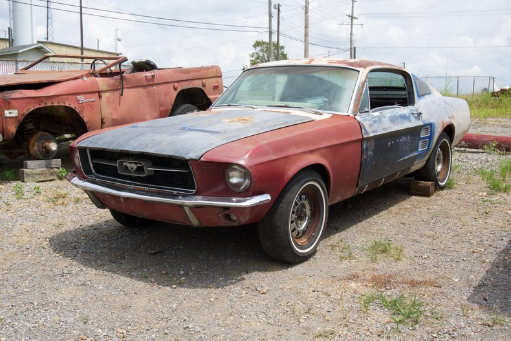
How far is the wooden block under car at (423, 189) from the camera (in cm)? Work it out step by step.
Opposite edges: (409, 187), (435, 190)
Physical size ≈ 29.9 cm
Size in the image = √((435 - 409)² + (190 - 187)²) = 26 px
Focal length ≈ 550 px
Depth = focal length × physical size / size in the image = 550 × 29.9 / 26 = 632.5 cm
